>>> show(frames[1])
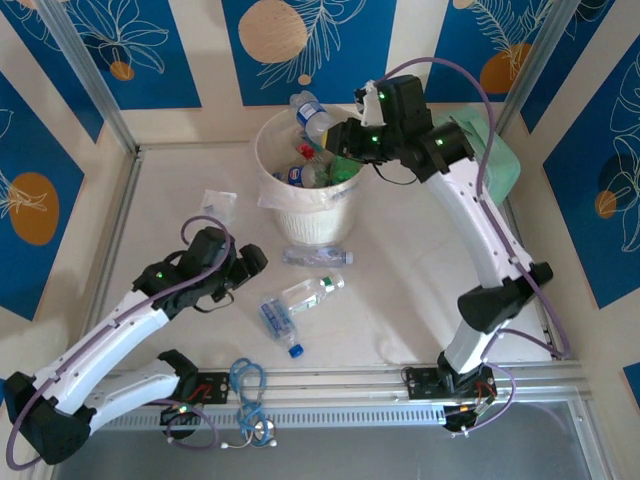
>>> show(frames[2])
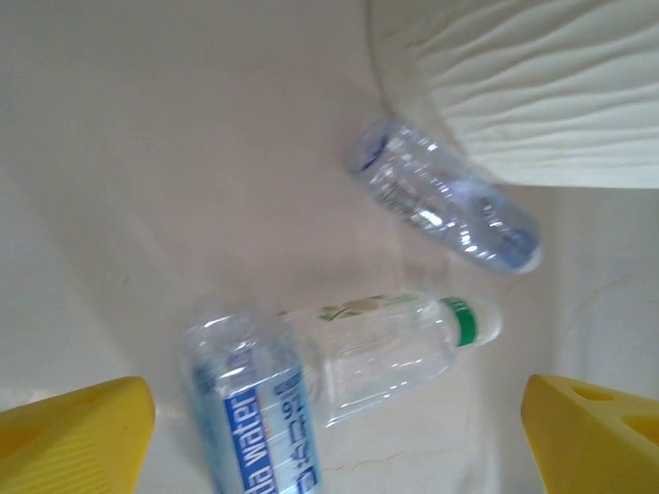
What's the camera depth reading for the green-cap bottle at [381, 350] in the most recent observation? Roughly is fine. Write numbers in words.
two hundred thirty-two millimetres
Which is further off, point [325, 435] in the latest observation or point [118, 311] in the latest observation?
point [325, 435] in the latest observation
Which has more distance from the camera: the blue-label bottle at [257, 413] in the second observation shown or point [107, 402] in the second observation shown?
the blue-label bottle at [257, 413] in the second observation shown
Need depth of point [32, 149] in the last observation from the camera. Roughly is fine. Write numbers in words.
one hundred eighty-seven millimetres
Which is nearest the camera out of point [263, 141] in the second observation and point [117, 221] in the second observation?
point [117, 221] in the second observation
